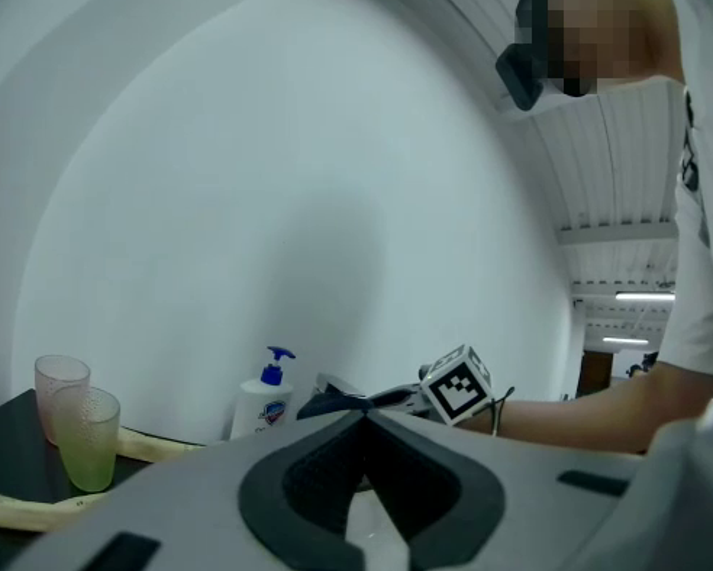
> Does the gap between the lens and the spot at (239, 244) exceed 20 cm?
yes
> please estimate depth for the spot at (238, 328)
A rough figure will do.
approx. 34 cm
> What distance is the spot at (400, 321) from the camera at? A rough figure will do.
approx. 54 cm
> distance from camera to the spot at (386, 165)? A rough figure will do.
approx. 54 cm
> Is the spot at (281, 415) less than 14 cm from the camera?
no
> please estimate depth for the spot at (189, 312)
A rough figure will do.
approx. 30 cm
